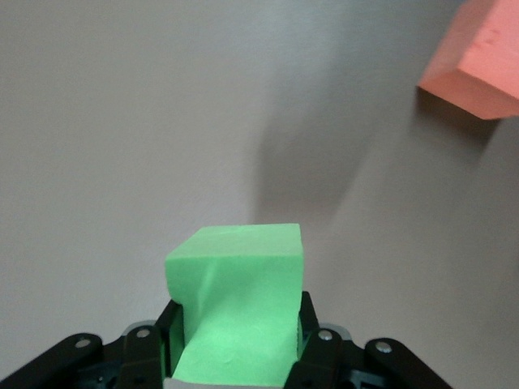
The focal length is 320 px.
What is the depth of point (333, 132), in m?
0.25
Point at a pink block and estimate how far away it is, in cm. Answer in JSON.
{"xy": [473, 69], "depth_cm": 18.3}
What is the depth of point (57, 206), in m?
0.28
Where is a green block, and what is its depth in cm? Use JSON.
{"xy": [235, 275], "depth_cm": 12.7}
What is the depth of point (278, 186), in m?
0.26
